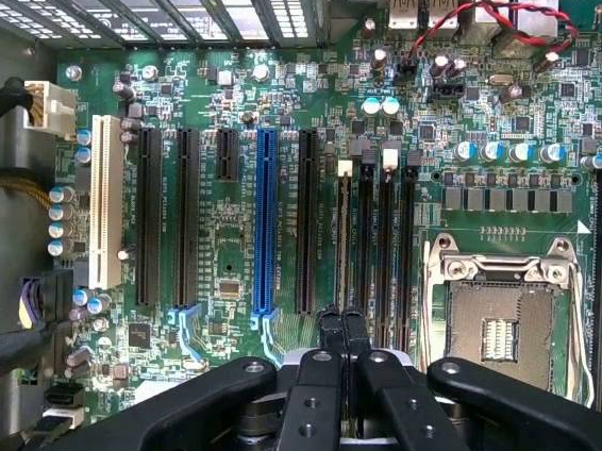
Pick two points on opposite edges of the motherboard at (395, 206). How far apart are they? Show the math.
Physical size ~ 27.0 cm
Endpoints: (56, 220), (596, 199)
Size in pixels = sqrt((596 - 56)**2 + (220 - 199)**2) = 540 px
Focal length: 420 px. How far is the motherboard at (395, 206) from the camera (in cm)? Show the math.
Distance from the camera = focal length * physical size / size in pixels = 420 * 27.0 / 540 = 21.0 cm
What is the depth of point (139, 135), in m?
0.208
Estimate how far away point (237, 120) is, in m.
0.214
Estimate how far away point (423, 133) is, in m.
0.206
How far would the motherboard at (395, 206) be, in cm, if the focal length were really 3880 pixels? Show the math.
Distance from the camera = focal length * physical size / size in pixels = 3880 * 27.0 / 540 = 194.0 cm
